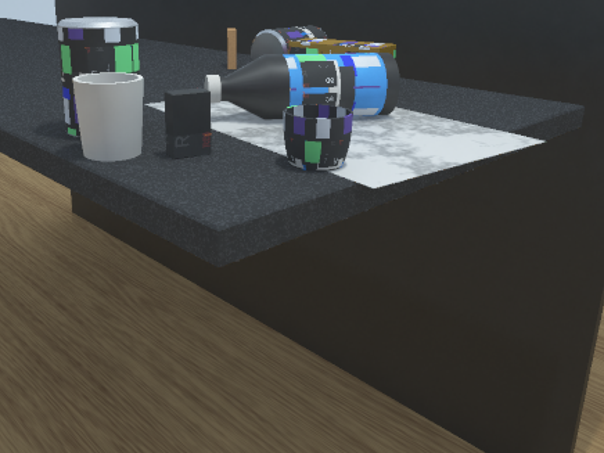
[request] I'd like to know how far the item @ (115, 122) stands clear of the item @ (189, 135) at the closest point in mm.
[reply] ~19 millimeters
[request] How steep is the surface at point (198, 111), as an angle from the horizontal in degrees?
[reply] ~90 degrees
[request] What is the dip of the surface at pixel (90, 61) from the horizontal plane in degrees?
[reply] ~90 degrees
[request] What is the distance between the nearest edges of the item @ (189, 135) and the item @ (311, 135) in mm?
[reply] ~66 millimeters
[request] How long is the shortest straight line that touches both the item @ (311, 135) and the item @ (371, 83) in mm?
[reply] ~107 millimeters
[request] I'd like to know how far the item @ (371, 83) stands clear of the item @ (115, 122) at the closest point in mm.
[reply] ~106 millimeters
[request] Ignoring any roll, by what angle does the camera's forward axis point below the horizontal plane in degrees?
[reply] ~23 degrees
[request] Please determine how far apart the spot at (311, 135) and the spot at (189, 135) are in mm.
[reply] ~110 millimeters
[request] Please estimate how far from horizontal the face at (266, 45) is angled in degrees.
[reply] ~90 degrees
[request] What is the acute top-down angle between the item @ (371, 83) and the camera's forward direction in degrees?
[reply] ~72 degrees
